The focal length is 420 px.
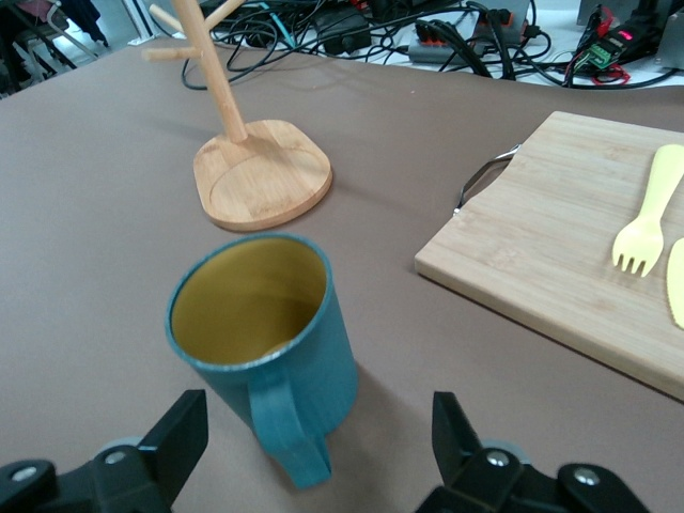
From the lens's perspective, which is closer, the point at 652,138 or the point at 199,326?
the point at 199,326

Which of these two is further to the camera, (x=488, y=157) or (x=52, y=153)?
(x=52, y=153)

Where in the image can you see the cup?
[267, 347]

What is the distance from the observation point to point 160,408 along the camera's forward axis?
27.6 centimetres

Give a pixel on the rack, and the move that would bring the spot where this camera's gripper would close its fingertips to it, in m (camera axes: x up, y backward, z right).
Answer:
(247, 150), offset (0.192, -0.319, -0.104)

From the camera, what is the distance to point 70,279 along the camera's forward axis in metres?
0.393

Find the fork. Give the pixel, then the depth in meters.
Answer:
(644,227), 0.276 meters

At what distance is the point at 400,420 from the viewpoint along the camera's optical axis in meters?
0.240

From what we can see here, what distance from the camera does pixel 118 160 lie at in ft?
1.830

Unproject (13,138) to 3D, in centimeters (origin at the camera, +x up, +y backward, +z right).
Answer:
(20.8, -69.6, -56.2)

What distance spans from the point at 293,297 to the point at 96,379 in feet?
0.553

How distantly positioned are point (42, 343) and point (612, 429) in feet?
1.347

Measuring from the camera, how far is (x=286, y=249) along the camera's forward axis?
9.05 inches

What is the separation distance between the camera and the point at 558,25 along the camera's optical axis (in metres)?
0.610

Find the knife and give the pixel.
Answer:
(675, 283)

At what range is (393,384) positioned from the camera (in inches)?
10.09

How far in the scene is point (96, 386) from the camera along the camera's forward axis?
29.8 cm

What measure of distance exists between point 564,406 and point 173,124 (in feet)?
1.983

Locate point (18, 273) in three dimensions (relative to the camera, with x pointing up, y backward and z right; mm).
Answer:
(-12, -416, -331)

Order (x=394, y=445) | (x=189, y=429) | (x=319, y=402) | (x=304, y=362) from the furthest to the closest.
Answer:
(x=394, y=445) → (x=319, y=402) → (x=304, y=362) → (x=189, y=429)

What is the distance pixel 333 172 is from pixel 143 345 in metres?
0.244
